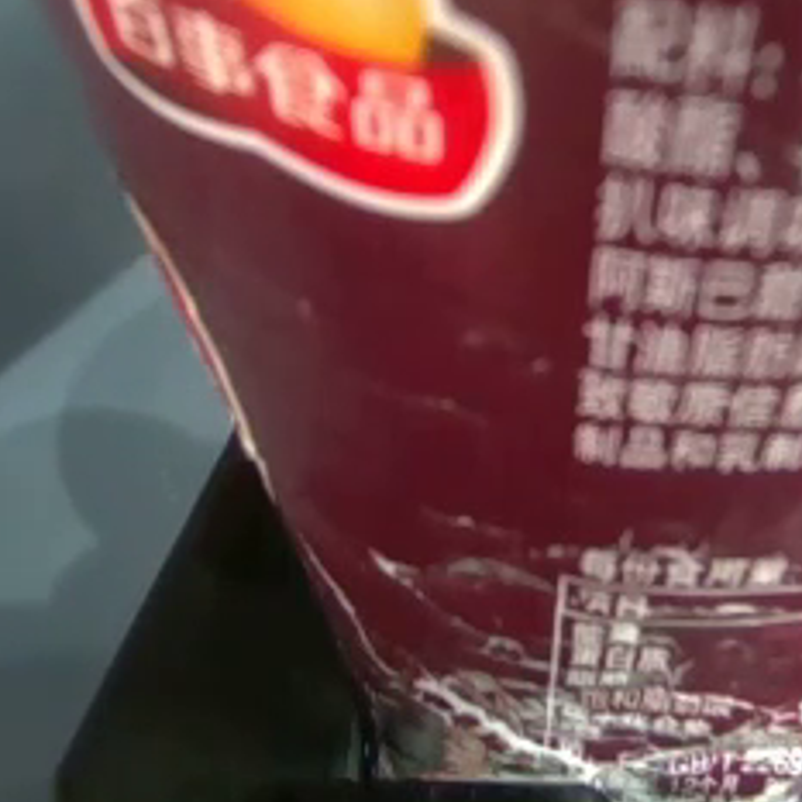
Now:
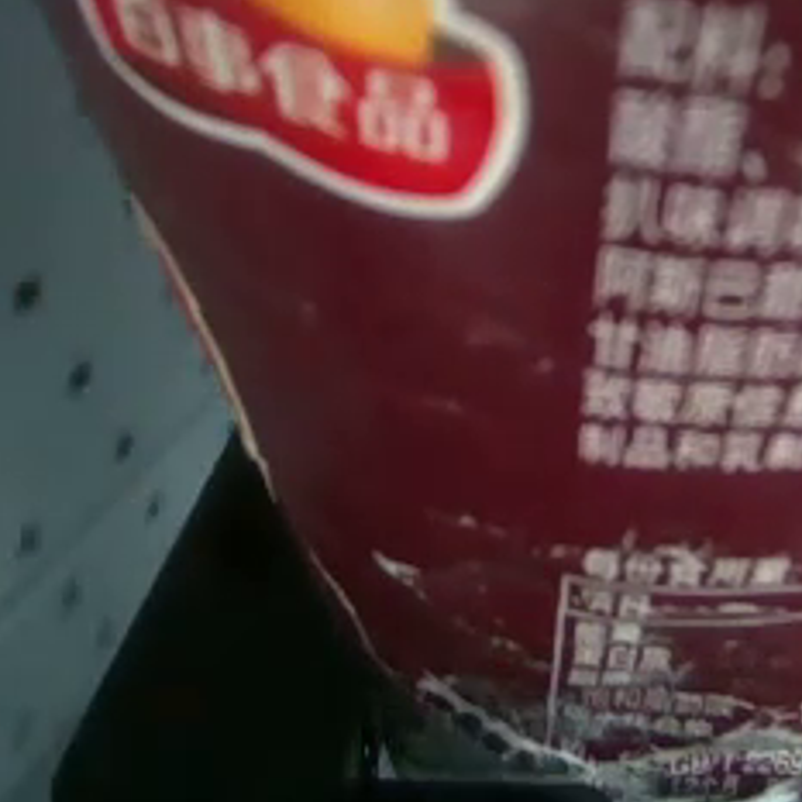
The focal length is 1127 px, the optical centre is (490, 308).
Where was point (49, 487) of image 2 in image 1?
out of view
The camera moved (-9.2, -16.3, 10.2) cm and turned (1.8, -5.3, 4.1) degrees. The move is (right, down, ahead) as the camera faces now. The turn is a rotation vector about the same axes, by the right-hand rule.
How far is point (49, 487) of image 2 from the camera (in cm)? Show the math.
Match in image 1: out of view, so can't triangulate
Depth ≈ 21.1 cm
